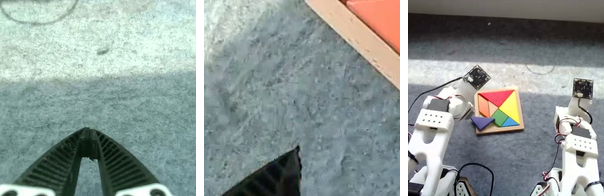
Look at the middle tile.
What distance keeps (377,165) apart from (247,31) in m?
0.08

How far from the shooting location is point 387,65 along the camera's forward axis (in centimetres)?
16.4

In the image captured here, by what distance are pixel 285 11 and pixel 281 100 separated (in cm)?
3.7

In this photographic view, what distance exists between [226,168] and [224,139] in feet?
0.04

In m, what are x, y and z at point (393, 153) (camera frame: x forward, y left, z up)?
(0.172, -0.036, -0.022)

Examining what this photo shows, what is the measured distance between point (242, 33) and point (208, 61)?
21 millimetres

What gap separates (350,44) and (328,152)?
0.04 metres

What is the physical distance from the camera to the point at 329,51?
18.0 cm

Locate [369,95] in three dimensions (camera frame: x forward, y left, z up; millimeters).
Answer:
(174, -27, 1)

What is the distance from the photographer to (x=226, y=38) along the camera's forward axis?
19.6cm

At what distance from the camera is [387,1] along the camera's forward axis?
16.2 centimetres

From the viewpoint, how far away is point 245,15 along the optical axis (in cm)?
19.2

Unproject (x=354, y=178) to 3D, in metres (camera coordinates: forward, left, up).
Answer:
(0.178, -0.021, -0.032)

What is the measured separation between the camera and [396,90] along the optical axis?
17.1cm

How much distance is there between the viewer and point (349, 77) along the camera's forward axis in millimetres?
177

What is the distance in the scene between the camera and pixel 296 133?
18.5 cm

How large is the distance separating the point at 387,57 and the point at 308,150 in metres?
0.05

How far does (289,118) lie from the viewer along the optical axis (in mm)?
186
